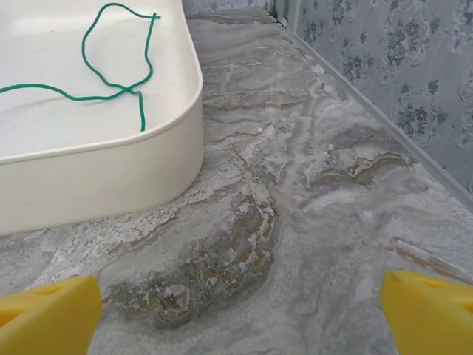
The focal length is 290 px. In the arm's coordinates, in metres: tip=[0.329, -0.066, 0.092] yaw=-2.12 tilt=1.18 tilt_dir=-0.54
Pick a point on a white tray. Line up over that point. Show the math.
White tray: at (77, 160)
Where the gripper would land: (242, 344)
Error right in the image ≈ -0.081 m
Error up in the image ≈ 0.067 m
Image right, in the arm's axes = (cos(yaw), sin(yaw)) = (cos(-2.12), sin(-2.12)) = (-0.522, -0.853)
Image up, in the arm's axes = (-sin(yaw), cos(yaw)) = (0.853, -0.522)
Move = error right × image right + error up × image up = -0.081 × (-0.522, -0.853) + 0.067 × (0.853, -0.522) = (0.099, 0.034) m
Goal = tip + move = (0.329, -0.066) + (0.099, 0.034) = (0.428, -0.032) m
Distance to move = √(0.099² + 0.034²) = 0.105 m
Lined up before moving (within 0.02 m)? 0.105 ≥ 0.02, so no
